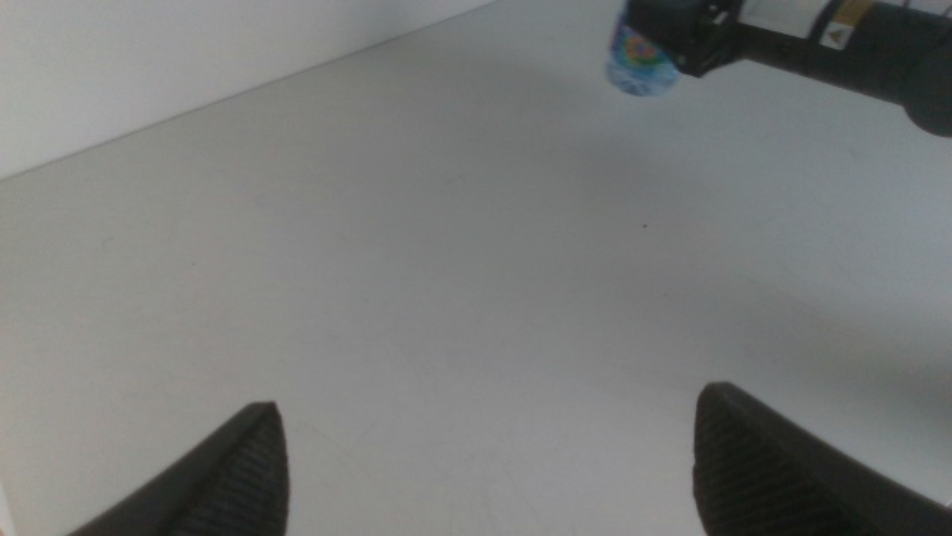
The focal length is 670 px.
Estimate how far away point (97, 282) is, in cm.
49.0
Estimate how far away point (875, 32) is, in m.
0.40
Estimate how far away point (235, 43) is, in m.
0.60
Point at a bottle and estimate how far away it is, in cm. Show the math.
Pixel: (643, 73)
Edge pixels: (611, 41), (662, 92)
Apparent span = sqrt((662 - 611)**2 + (92 - 41)**2) = 72 px
Physical span ~ 5.4 cm
Depth = focal length * physical span / apparent span = 670 * 5.4 / 72 = 50.3 cm
